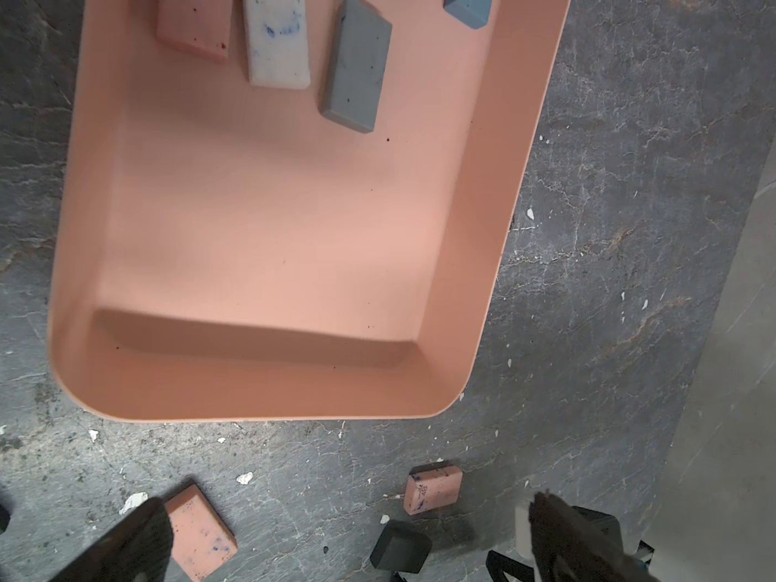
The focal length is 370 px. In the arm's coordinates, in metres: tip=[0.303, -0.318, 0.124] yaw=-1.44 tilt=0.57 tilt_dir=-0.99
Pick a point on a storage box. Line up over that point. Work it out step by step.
Storage box: pixel (470, 257)
Where the gripper would land: (269, 410)
Error right in the picture ≈ 0.119 m
Error up in the picture ≈ 0.054 m
Picture right, in the arm's axes = (cos(yaw), sin(yaw)) = (cos(-1.44), sin(-1.44)) = (0.130, -0.991)
Picture up, in the arm's axes = (-sin(yaw), cos(yaw)) = (0.991, 0.130)
Move = error right · picture right + error up · picture up = 0.119 · (0.130, -0.991) + 0.054 · (0.991, 0.130) = (0.069, -0.111) m
Target = tip + move = (0.303, -0.318) + (0.069, -0.111) = (0.372, -0.429) m
Distance to move = √(0.069² + (-0.111)²) = 0.131 m
Lined up before moving (within 0.02 m)? 0.131 ≥ 0.02, so no
